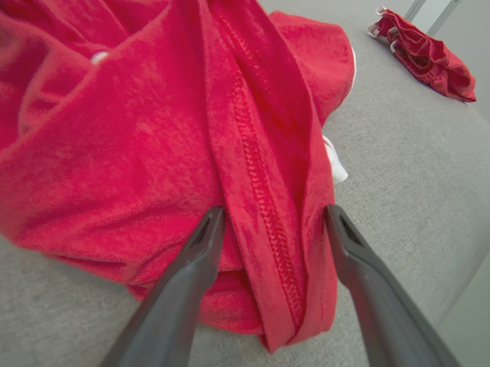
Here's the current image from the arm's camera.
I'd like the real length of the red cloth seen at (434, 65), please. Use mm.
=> 207 mm
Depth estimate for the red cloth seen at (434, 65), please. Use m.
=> 0.348 m
